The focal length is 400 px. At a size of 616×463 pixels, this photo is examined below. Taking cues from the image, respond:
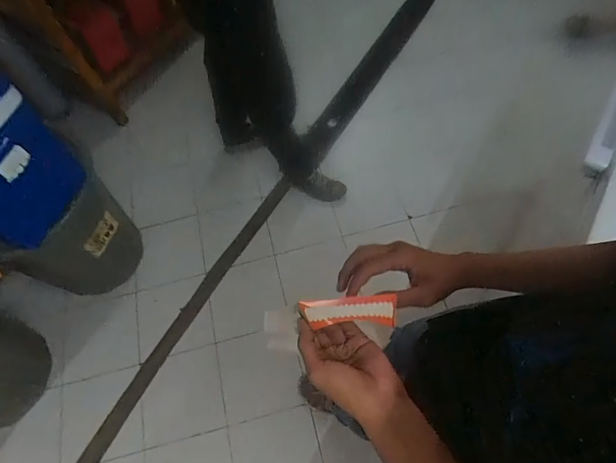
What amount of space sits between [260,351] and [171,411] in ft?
1.230

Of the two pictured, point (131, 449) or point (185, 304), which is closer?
point (131, 449)

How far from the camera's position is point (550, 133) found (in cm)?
167.8

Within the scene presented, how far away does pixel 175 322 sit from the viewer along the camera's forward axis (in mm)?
1687

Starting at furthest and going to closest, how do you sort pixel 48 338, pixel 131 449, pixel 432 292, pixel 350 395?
1. pixel 48 338
2. pixel 131 449
3. pixel 432 292
4. pixel 350 395

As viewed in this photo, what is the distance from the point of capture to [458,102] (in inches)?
58.20

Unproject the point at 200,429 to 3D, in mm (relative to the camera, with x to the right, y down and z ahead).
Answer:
(-377, 693, 1395)

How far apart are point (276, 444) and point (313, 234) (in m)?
0.817

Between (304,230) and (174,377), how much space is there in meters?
0.773

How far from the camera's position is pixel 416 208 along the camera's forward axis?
5.688 feet

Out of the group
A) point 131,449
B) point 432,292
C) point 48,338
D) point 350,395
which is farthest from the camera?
point 48,338

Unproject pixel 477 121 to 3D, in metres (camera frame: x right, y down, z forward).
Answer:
(0.672, -0.435, 1.583)

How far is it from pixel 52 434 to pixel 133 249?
0.742m

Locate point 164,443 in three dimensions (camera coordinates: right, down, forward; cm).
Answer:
(-49.3, 72.8, 136.9)

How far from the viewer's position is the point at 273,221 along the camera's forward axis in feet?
5.540

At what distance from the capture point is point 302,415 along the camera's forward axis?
139.3cm

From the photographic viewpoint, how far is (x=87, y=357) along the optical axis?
1558mm

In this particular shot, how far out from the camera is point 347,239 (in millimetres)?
1664

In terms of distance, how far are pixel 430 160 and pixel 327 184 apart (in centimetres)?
44.7

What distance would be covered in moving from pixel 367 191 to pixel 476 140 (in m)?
0.486

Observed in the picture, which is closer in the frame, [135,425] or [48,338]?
[135,425]

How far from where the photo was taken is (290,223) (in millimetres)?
1714
